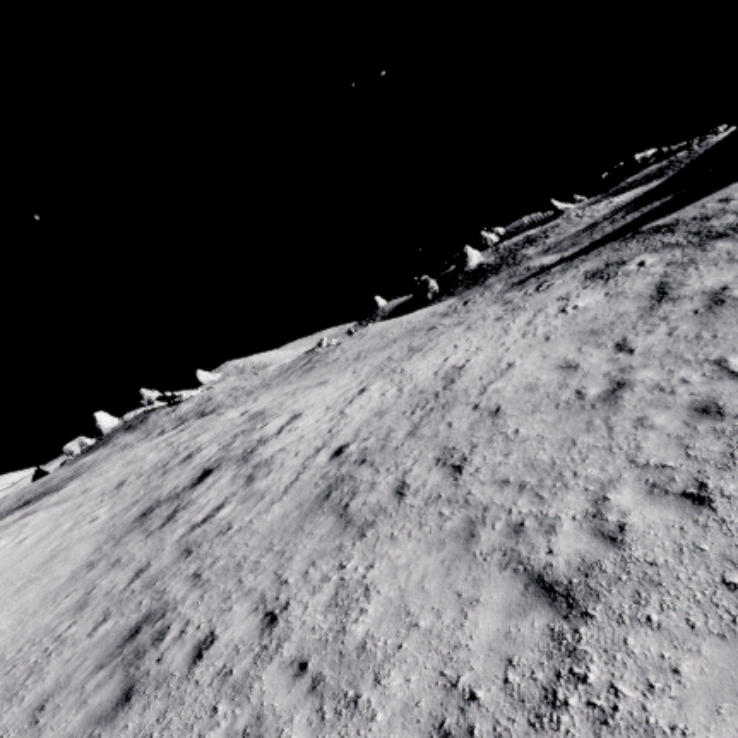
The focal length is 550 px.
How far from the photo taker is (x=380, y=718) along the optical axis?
211 inches

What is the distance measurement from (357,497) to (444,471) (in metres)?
1.79

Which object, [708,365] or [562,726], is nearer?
[562,726]

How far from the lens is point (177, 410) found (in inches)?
1640

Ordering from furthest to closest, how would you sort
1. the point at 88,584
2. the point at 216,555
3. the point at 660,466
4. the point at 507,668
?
the point at 88,584 > the point at 216,555 > the point at 660,466 > the point at 507,668

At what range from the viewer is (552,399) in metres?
11.0

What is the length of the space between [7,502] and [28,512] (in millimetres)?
14277

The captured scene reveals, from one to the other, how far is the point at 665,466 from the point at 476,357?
9345 mm

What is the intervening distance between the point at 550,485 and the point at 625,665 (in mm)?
3397

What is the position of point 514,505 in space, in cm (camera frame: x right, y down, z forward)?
(213, 203, 797)

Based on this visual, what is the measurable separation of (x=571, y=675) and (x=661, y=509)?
2.59 metres

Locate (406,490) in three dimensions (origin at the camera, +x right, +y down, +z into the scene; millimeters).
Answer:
(684, 2247, 9903)

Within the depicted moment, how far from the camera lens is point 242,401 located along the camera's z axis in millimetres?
33807

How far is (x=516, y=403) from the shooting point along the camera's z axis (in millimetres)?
11649

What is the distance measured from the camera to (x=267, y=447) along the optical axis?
16.8 metres

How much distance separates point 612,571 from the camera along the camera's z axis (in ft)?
19.6

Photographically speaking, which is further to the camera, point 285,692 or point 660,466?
point 660,466

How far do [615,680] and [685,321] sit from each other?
30.9 feet

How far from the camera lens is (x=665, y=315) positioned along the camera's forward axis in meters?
12.8

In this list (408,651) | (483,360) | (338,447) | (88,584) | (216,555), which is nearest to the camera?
(408,651)

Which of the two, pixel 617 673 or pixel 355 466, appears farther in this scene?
pixel 355 466

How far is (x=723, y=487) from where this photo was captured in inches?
256

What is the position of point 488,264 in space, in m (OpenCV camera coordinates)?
(14.36, -12.29, 66.20)
